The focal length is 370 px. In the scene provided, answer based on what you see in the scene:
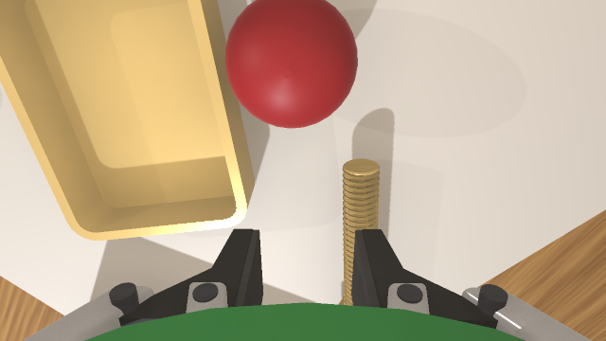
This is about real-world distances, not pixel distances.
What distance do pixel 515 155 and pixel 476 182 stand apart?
2.5 cm

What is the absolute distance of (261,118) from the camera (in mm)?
155

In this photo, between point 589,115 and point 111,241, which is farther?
point 111,241

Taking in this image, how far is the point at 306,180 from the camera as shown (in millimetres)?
214

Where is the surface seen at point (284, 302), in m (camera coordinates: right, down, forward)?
(-0.013, 0.092, 0.255)

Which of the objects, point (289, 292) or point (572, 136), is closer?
point (572, 136)

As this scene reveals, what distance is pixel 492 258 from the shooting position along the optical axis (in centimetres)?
23.5

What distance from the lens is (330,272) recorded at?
242mm

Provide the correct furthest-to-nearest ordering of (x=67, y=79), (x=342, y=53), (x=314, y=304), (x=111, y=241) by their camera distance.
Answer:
(x=111, y=241) → (x=67, y=79) → (x=342, y=53) → (x=314, y=304)

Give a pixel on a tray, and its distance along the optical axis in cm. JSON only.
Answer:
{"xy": [129, 113], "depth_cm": 19.6}

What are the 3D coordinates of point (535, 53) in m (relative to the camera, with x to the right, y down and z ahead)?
(0.116, -0.058, 0.182)

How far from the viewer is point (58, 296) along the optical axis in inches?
10.12

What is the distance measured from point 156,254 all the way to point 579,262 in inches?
10.76

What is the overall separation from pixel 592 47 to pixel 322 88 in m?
0.145

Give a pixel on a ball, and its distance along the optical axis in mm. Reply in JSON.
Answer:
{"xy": [291, 61], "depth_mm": 131}

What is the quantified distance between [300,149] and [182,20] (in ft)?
0.289

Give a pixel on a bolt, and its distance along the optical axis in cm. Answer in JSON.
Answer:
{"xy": [358, 210], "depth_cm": 19.3}

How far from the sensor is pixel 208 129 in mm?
199

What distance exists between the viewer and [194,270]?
24.4cm

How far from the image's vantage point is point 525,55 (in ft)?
0.598
